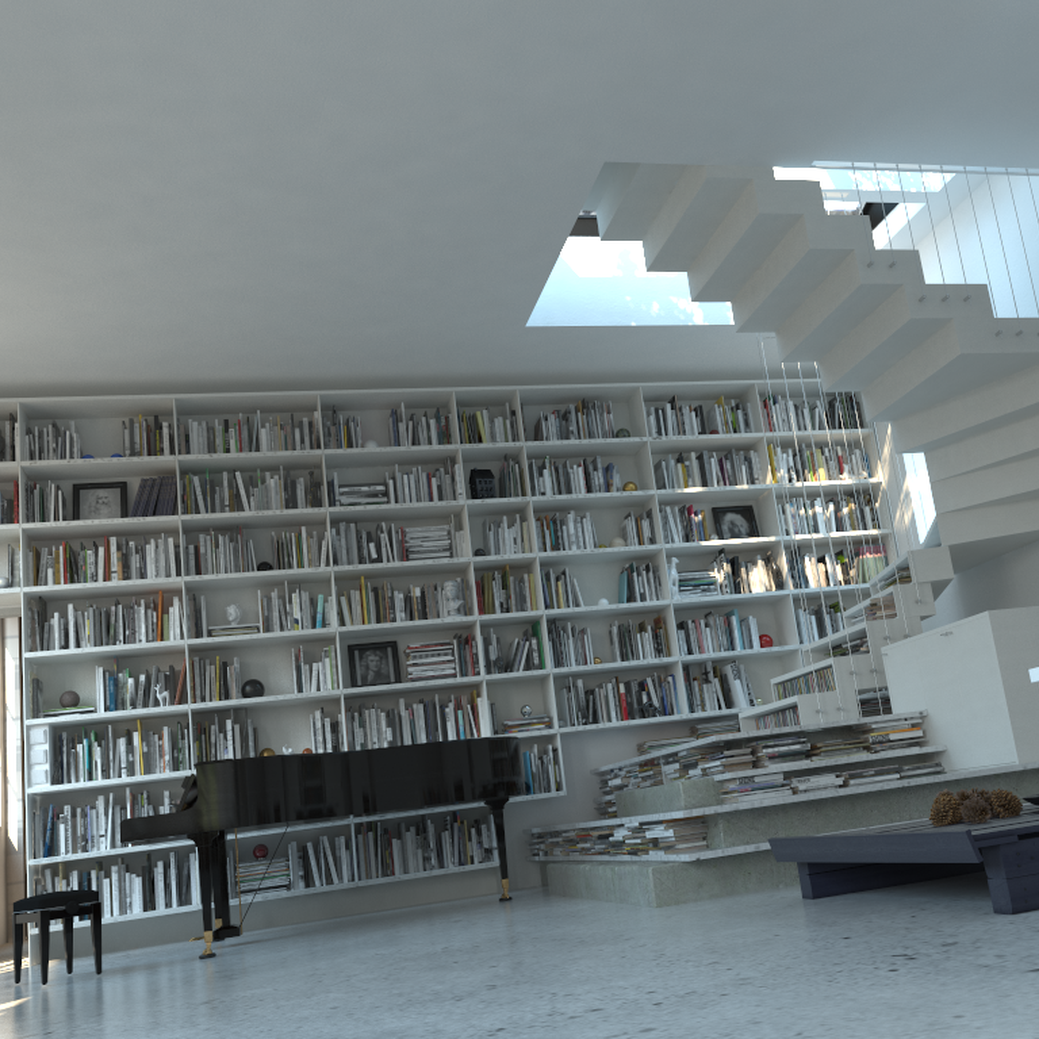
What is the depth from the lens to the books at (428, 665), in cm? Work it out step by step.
Edges: (406, 665), (456, 665)
True size across the line of sight ≈ 30.4 cm
Size in the image = 456 - 406 = 50 px
Focal length ≈ 1200 px
Distance from the camera = focal length × true size / size in the image = 1200 × 30.4 / 50 = 729.6 cm
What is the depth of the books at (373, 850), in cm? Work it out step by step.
Edges: (370, 832), (375, 878)
True size across the line of sight ≈ 27.4 cm
Size in the image = √((375 - 370)² + (878 - 832)²) = 46 px
Distance from the camera = focal length × true size / size in the image = 1200 × 27.4 / 46 = 714.8 cm
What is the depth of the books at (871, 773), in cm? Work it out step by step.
Edges: (834, 773), (901, 769)
True size across the line of sight ≈ 31.2 cm
Size in the image = √((901 - 834)² + (773 - 769)²) = 67 px
Distance from the camera = focal length × true size / size in the image = 1200 × 31.2 / 67 = 558.8 cm
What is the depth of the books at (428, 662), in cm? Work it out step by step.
Edges: (406, 662), (455, 661)
True size across the line of sight ≈ 29.9 cm
Size in the image = √((455 - 406)² + (662 - 661)²) = 49 px
Distance from the camera = focal length × true size / size in the image = 1200 × 29.9 / 49 = 732.2 cm
